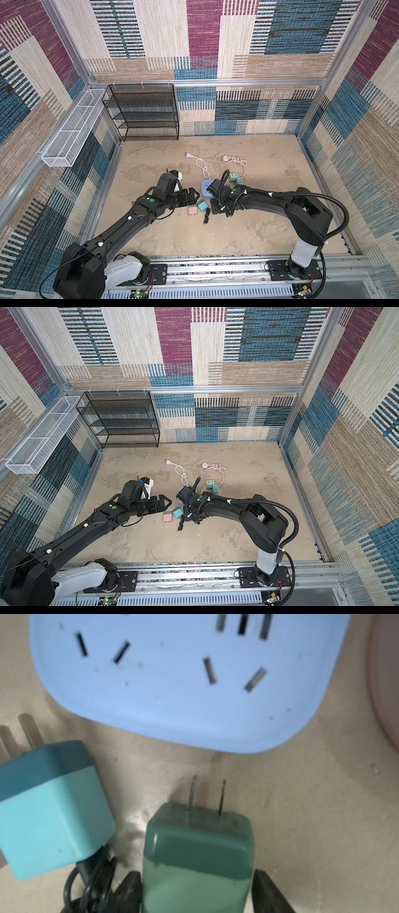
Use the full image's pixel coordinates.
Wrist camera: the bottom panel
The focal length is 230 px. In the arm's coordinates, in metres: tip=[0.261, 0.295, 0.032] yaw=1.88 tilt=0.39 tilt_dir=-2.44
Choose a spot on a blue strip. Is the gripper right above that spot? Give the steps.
Blue strip: at (193, 662)
Going straight down, the gripper lands at: (194, 888)
Gap right in the picture ≈ 0.001 m
Gap up in the picture ≈ 0.079 m
Picture right, in the arm's axes = (cos(yaw), sin(yaw)) = (cos(1.88), sin(1.88)) = (-0.304, 0.953)
Picture up, in the arm's axes = (-sin(yaw), cos(yaw)) = (-0.953, -0.304)
Move = gap right × picture right + gap up × picture up = 0.001 × (-0.304, 0.953) + 0.079 × (-0.953, -0.304) = (-0.076, -0.023) m
Target = tip + move = (0.261, 0.295) + (-0.076, -0.023) = (0.185, 0.272) m
Length of the move = √((-0.076)² + (-0.023)²) = 0.079 m
Lined up (within 0.02 m)? 0.079 ≥ 0.02, so no
